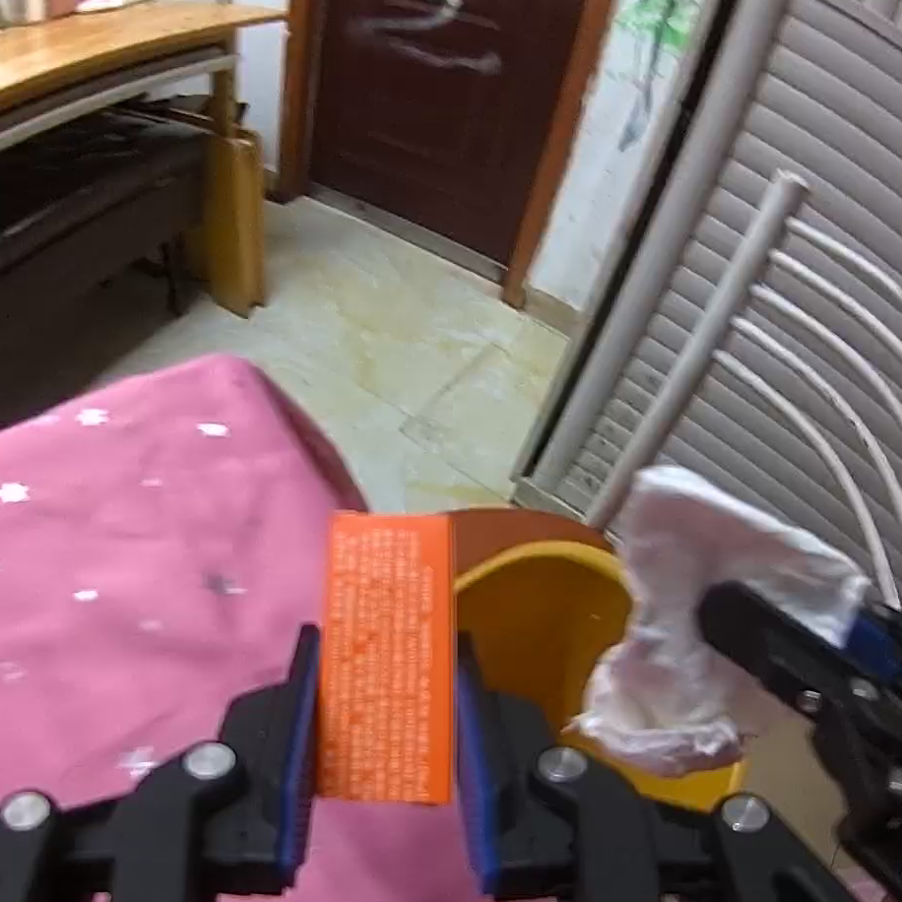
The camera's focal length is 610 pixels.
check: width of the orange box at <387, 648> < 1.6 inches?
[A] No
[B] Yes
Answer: [B]
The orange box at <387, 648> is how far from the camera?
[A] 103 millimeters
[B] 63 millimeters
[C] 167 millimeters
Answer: [A]
